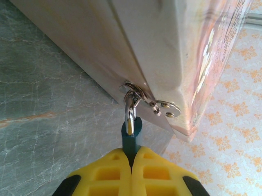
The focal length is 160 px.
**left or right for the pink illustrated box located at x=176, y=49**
Right.

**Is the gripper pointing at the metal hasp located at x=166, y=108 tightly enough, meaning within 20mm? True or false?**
False.

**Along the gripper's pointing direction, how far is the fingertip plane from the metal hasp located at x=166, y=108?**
0.5cm.

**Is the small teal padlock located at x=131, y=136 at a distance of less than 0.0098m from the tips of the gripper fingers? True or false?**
False.

